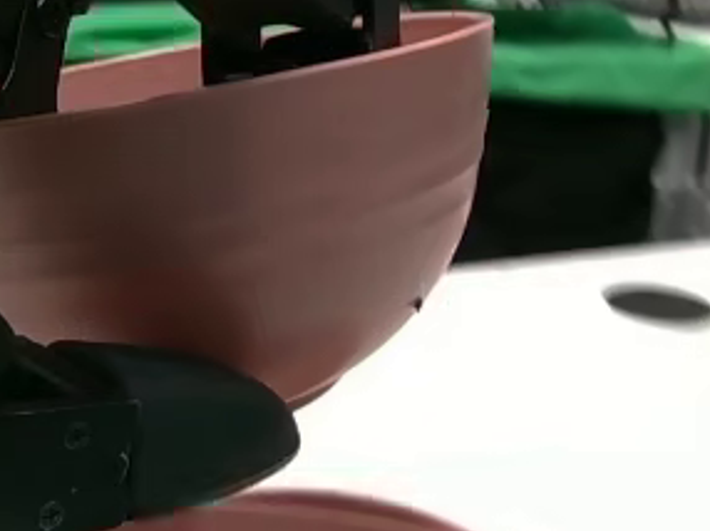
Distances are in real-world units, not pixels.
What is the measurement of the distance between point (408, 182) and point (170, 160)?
0.039 m

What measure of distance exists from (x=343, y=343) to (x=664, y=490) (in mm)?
287

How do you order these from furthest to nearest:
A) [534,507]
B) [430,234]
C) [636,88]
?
1. [636,88]
2. [534,507]
3. [430,234]

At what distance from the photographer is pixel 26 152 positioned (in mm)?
120

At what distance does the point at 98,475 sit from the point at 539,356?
0.419m

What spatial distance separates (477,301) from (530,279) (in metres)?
0.056

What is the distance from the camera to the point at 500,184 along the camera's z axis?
94.6 centimetres

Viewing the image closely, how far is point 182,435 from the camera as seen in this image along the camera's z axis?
11.8 centimetres

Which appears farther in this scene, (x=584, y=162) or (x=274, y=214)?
(x=584, y=162)

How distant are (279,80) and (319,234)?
0.073 ft

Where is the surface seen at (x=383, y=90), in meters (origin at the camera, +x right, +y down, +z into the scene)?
(0.004, -0.024, 0.136)

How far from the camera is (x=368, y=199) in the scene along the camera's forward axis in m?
0.139

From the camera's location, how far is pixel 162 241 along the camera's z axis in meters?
0.125

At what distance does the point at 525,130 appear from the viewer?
0.945m

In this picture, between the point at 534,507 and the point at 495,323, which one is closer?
the point at 534,507

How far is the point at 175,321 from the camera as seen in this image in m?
0.131

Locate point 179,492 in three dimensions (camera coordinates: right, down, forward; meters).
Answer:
(-0.021, 0.027, 0.120)

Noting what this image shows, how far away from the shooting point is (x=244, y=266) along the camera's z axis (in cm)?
13.0

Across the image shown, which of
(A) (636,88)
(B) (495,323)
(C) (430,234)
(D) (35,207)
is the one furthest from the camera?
(A) (636,88)

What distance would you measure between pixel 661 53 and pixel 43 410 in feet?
3.151

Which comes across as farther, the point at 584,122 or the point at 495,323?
the point at 584,122

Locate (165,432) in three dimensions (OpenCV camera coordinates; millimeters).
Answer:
(-22, 19, 115)

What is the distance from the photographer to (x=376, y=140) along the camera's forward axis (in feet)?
0.449
